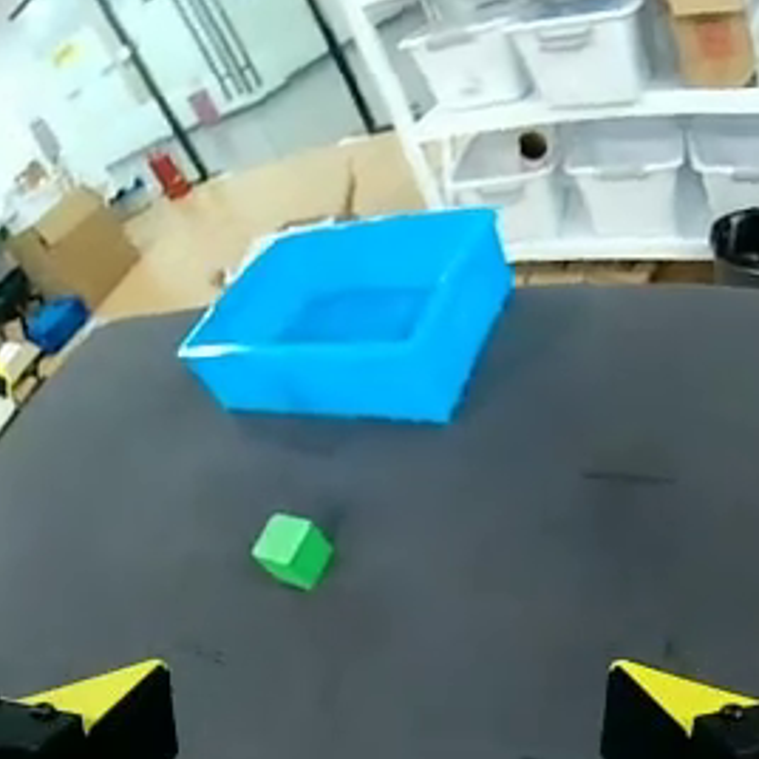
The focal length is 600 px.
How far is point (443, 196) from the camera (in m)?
1.557
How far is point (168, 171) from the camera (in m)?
3.502
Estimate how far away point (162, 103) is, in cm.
338.5
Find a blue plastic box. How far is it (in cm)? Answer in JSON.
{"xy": [355, 318], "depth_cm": 50.9}
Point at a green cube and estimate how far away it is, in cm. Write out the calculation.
Location: (293, 550)
Edges: (260, 533), (326, 566)
Apparent size = √((326 − 260)² + (566 − 533)²) = 74 px
Real size ≈ 4.3 cm
Depth = focal length × real size / apparent size = 600 × 4.3 / 74 = 34.9 cm
